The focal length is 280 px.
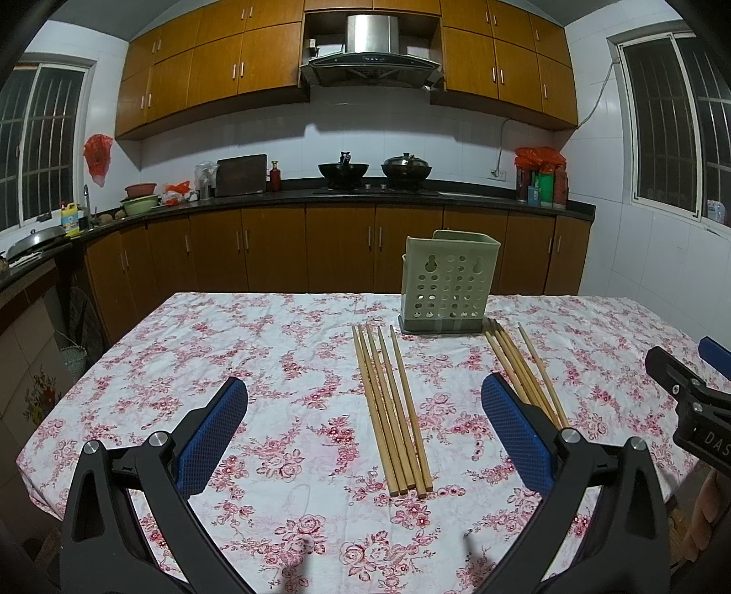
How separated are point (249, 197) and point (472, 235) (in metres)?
1.606

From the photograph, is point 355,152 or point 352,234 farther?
point 355,152

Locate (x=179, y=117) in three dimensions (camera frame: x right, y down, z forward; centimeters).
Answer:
(-138.4, -134.3, 144.5)

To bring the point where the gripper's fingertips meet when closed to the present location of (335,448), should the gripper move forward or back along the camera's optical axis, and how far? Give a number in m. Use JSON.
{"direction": "forward", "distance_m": 0.094}

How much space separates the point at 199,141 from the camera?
175.3 centimetres

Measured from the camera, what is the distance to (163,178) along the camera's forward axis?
1826 millimetres

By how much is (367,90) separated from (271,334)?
6.659 feet

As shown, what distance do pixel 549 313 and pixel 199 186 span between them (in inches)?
89.96

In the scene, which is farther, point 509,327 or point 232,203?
point 232,203

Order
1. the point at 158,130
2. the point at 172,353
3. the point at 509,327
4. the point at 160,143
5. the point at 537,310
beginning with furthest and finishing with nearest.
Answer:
the point at 160,143 > the point at 158,130 > the point at 537,310 > the point at 509,327 > the point at 172,353

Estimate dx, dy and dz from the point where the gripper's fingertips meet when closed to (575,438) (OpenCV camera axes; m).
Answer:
(0.063, 0.008, -0.072)

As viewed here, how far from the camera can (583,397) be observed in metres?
0.257

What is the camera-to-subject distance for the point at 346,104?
1.716 meters

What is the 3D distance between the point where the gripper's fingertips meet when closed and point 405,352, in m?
0.249

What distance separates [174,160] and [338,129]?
1.429m

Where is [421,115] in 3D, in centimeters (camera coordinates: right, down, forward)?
(42.4, -134.2, 175.4)

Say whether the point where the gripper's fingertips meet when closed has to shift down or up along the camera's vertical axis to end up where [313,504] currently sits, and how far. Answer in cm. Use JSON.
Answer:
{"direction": "down", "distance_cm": 12.3}

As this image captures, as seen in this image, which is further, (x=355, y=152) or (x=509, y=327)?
(x=355, y=152)

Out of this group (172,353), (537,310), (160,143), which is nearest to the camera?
(172,353)

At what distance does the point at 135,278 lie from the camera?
1362mm

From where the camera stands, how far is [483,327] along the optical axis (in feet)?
1.419

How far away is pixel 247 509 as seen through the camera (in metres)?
0.156

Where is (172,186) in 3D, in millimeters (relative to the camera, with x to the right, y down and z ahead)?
(-1560, -895, 1777)

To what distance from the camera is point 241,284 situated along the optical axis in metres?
1.626

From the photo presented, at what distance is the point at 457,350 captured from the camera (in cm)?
37.5

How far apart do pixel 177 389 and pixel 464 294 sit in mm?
404

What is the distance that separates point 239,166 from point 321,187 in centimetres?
67.9
